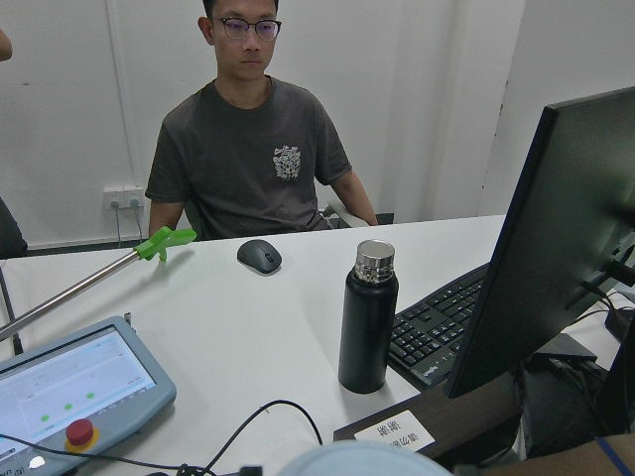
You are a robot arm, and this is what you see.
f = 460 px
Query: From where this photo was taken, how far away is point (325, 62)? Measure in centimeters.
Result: Depth: 213 cm.
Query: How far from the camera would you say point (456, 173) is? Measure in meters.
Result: Looks like 2.01 m.
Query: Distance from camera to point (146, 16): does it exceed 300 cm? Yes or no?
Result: No.
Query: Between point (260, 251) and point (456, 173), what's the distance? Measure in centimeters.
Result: Best guess: 133 cm.
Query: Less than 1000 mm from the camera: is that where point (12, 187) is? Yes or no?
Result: No.
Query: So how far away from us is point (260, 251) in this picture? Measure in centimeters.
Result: That's 94 cm.
